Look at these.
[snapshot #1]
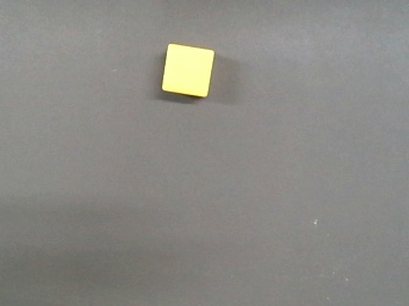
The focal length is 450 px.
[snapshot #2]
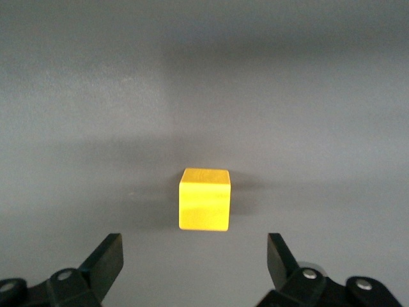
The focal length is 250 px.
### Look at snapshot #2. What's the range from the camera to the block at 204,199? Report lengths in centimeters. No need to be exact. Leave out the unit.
24

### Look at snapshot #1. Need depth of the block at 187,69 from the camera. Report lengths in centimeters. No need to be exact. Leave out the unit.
48

